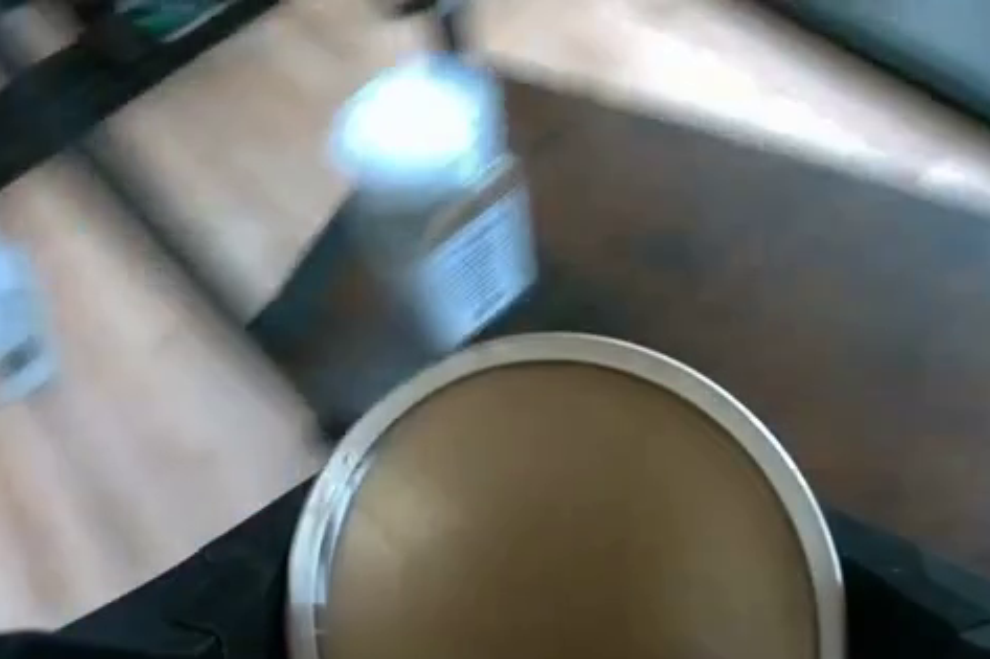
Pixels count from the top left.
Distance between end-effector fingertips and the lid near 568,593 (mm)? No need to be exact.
34 millimetres
